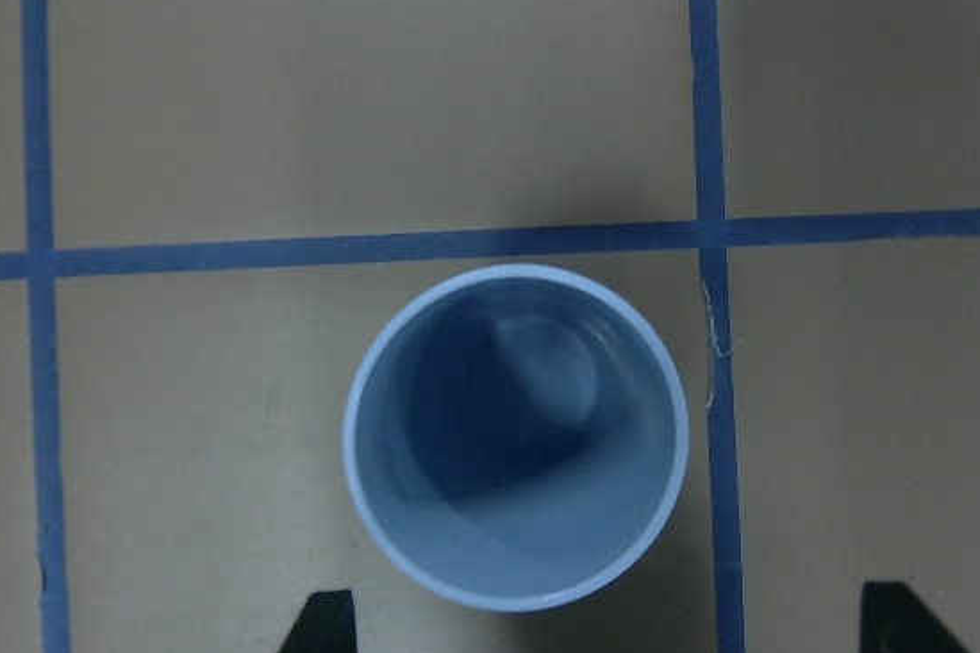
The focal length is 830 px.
Operator: tool tip to the outer blue cup located at [516, 421], in tool frame
Report lengths in centimeters.
Robot: 2.0 left, then 0.5 up, then 12.7 forward
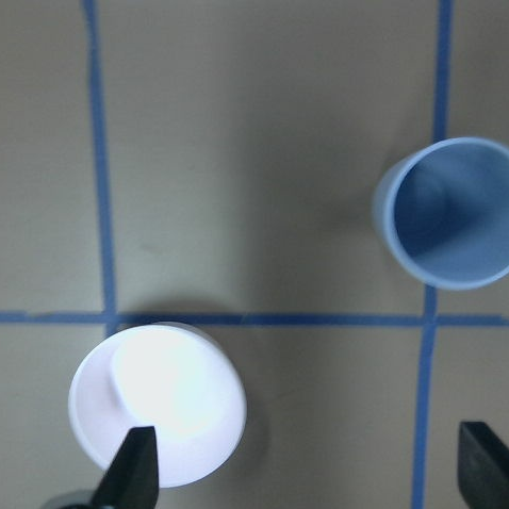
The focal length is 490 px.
Operator: tool tip to the outer blue cup located at [458, 207], in tool frame
Report lengths in centimeters.
Robot: 12.0 right, then 7.3 up, then 18.6 forward
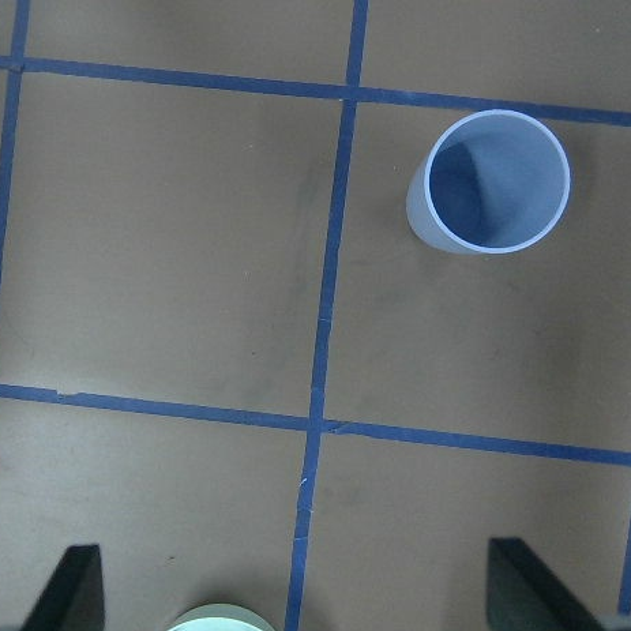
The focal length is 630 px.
Operator: tool tip to the outer blue cup located at [488, 194], in tool frame
Report lengths in centimeters.
Robot: 15.4 right, then 12.4 up, then 28.3 forward
